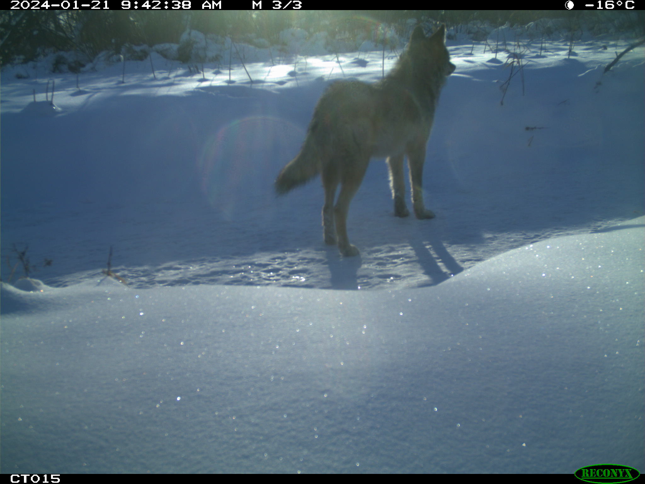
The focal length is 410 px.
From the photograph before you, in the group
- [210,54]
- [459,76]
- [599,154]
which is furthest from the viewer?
[210,54]

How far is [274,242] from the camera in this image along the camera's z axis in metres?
3.71

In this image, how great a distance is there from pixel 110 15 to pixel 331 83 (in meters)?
10.4

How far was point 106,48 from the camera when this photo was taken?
10797mm

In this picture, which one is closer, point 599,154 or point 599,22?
point 599,154

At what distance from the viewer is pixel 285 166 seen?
371 centimetres

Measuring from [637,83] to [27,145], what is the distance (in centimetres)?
968

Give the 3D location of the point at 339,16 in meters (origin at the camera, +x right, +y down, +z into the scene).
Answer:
(0.61, -8.29, 14.89)

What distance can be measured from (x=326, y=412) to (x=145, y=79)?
8585mm

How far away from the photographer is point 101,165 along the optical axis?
5340 millimetres

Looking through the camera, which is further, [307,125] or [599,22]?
[599,22]

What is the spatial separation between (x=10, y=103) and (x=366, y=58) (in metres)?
7.03

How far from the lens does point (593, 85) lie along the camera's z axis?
6992mm

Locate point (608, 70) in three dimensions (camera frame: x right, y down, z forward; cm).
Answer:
(504, -302, 714)

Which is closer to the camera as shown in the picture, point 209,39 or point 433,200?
point 433,200

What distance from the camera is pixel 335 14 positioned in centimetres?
1515

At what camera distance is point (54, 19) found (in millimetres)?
10477

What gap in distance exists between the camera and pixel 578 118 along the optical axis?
6.52 metres

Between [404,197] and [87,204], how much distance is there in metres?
3.67

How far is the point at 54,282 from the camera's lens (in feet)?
9.85

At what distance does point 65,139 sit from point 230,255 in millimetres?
3812

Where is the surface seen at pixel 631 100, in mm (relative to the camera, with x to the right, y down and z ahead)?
(5179, -2374, 6797)

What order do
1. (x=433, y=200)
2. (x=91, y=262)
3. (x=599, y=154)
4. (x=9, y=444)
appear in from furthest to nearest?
(x=599, y=154) → (x=433, y=200) → (x=91, y=262) → (x=9, y=444)
